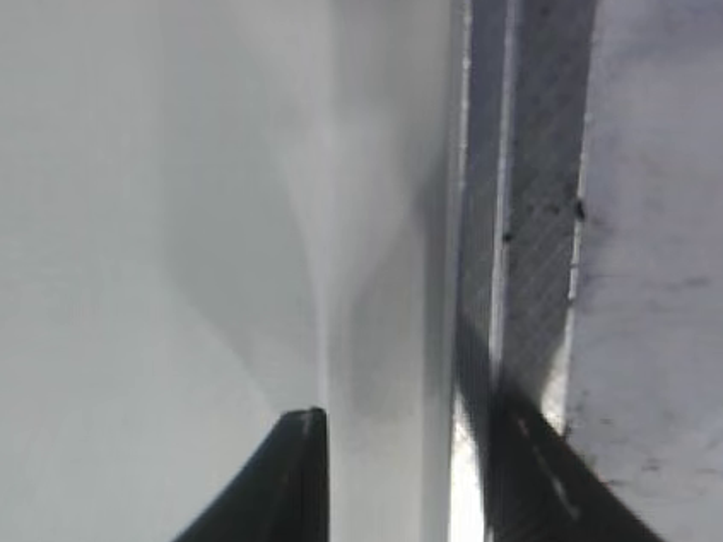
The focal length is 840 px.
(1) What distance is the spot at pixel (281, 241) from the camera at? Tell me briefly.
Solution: The depth of the spot at pixel (281, 241) is 11.0 cm.
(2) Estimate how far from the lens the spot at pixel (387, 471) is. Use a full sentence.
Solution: The spot at pixel (387, 471) has a depth from the camera of 12.4 cm.
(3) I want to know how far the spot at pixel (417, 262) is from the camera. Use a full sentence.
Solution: The image puts the spot at pixel (417, 262) at a depth of 11.0 cm.
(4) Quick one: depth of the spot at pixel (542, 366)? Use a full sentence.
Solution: The depth at the spot at pixel (542, 366) is 11.3 cm.
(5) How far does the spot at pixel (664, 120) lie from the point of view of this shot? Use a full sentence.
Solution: Looking through the camera, the spot at pixel (664, 120) is about 10.0 cm away.
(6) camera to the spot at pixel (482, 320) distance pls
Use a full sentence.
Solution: Relative to the camera, the spot at pixel (482, 320) sits at a depth of 11.0 cm.
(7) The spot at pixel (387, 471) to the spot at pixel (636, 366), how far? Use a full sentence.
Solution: As the crow flies, the spot at pixel (387, 471) to the spot at pixel (636, 366) is 3.9 cm.
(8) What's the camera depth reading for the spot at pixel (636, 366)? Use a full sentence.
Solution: In camera coordinates, the spot at pixel (636, 366) has a depth of 11.3 cm.
